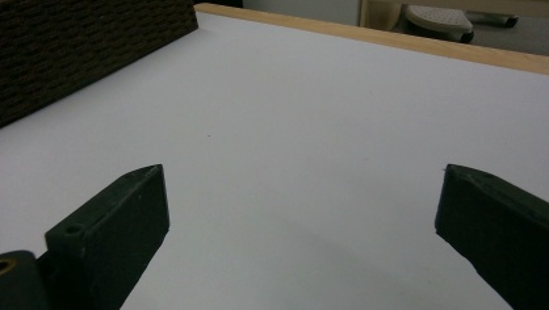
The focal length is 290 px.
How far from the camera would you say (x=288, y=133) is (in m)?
0.298

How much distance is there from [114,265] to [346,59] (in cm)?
38.7

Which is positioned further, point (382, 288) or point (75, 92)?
point (75, 92)

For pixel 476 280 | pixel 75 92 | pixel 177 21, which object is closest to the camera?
pixel 476 280

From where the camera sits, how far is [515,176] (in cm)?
22.8

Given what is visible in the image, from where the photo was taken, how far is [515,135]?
0.850ft

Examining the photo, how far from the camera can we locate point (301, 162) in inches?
10.50

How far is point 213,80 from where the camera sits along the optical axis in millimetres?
392

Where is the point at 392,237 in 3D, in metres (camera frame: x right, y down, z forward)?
(0.085, 0.059, 0.205)

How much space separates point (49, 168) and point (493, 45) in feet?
6.295

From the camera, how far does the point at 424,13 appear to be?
5.231 feet

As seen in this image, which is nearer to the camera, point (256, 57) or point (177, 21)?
point (256, 57)

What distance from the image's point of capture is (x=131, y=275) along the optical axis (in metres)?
0.073

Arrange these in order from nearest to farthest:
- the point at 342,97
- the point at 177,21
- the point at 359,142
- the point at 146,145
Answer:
1. the point at 359,142
2. the point at 146,145
3. the point at 342,97
4. the point at 177,21

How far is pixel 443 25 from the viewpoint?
1524 mm

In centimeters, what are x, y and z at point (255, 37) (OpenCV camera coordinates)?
(-3.2, -19.6, 47.7)

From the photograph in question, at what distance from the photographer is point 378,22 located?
156.5cm

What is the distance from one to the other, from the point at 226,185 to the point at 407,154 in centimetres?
16.7

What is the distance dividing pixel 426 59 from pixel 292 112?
20.0 centimetres

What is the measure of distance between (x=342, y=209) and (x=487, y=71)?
0.271m

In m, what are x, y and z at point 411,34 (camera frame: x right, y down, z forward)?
(0.811, -0.710, 1.675)

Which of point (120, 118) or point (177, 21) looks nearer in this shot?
point (120, 118)

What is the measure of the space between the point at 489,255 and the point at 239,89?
0.329 m
